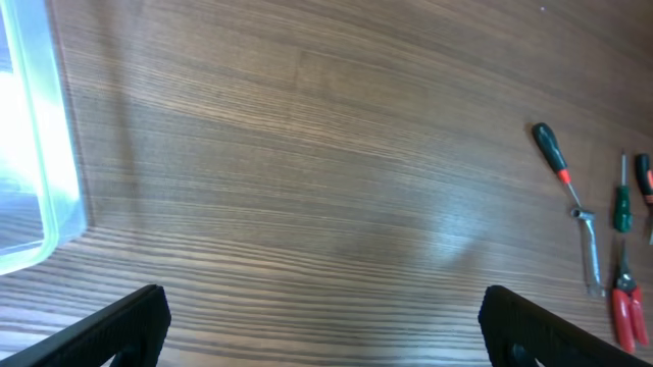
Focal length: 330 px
[request] Estimate the left/right move needed to align the gripper with the container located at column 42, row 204.
[A] 9.9 in to the right [B] 9.9 in to the left
[reply] B
[request] find the forward offset of the container from the fingertips along the gripper's axis
[A] 13.5 in [B] 7.1 in
[reply] B
